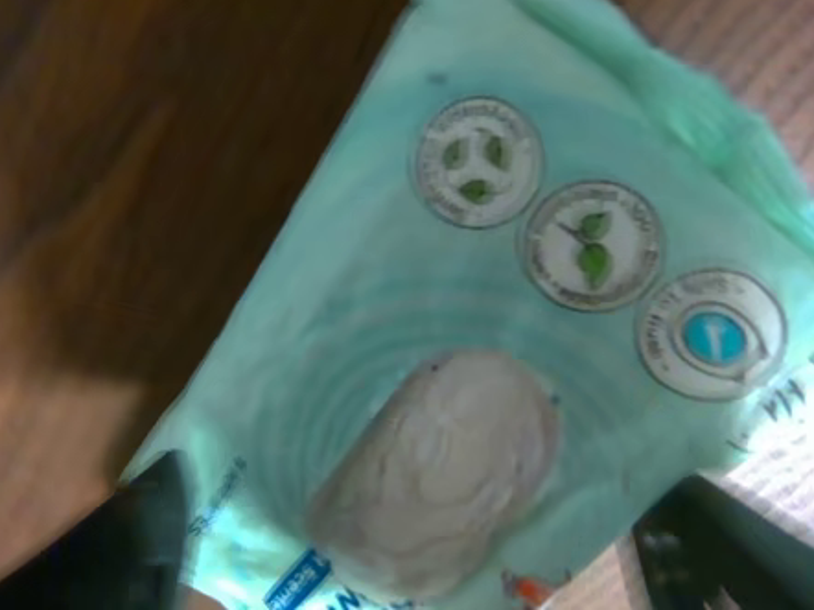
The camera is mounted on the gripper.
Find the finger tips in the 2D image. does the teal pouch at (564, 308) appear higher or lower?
higher
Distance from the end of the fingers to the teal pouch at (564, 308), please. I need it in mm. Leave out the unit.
46
